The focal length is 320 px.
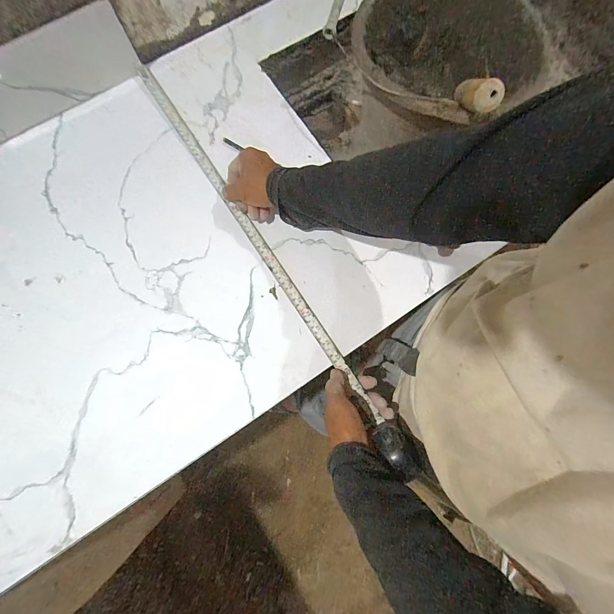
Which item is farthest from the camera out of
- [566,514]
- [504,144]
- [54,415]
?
[54,415]

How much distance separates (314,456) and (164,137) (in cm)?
111.1

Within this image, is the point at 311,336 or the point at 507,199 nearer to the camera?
the point at 507,199

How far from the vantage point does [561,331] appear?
21.3 centimetres

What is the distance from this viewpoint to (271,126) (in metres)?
0.53

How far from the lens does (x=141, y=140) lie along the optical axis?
52.0 centimetres

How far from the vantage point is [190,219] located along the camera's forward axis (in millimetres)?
499

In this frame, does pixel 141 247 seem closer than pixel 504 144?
No

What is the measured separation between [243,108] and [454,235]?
1.393ft

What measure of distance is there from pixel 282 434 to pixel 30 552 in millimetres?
866

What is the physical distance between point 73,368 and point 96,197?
0.26 metres

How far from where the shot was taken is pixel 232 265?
0.48m

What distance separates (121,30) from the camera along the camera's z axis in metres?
0.48

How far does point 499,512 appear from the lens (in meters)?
0.23

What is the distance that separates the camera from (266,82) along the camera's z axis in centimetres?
54.9

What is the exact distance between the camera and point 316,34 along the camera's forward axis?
0.58 metres

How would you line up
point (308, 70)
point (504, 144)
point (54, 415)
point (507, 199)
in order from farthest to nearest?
point (308, 70), point (54, 415), point (507, 199), point (504, 144)

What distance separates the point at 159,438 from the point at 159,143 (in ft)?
1.51

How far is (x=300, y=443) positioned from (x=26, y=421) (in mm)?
927

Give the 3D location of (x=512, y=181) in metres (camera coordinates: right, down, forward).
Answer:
(0.182, -0.111, 0.280)

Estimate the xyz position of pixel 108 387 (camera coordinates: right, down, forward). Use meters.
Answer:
(-0.279, 0.114, 0.446)

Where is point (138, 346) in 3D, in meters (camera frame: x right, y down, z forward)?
(-0.243, 0.057, 0.457)

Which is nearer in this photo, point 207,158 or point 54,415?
point 54,415
